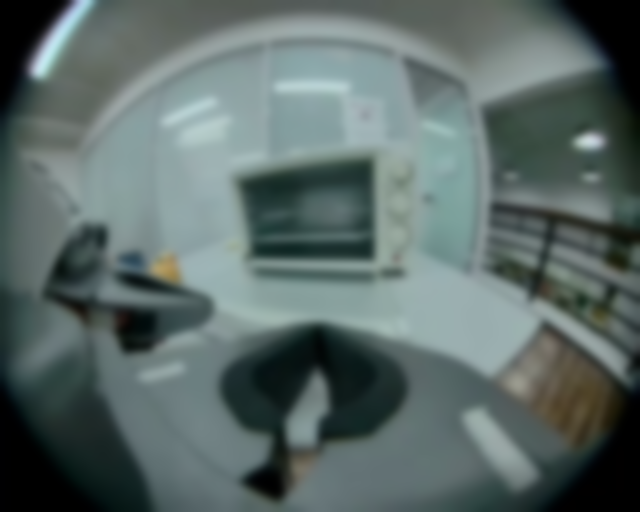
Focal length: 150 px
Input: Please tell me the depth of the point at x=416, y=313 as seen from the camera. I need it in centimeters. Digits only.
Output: 19
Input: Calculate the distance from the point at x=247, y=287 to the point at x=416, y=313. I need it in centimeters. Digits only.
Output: 32
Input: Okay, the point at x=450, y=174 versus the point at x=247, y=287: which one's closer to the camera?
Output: point at x=247, y=287
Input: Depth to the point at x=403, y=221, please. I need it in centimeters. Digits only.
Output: 26
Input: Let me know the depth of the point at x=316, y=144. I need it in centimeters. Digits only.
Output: 86
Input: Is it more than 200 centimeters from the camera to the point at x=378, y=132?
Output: No
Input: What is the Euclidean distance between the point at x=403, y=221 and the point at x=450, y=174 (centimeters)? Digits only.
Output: 144
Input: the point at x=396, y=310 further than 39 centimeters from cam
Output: No
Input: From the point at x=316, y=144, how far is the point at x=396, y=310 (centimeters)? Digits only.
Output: 104
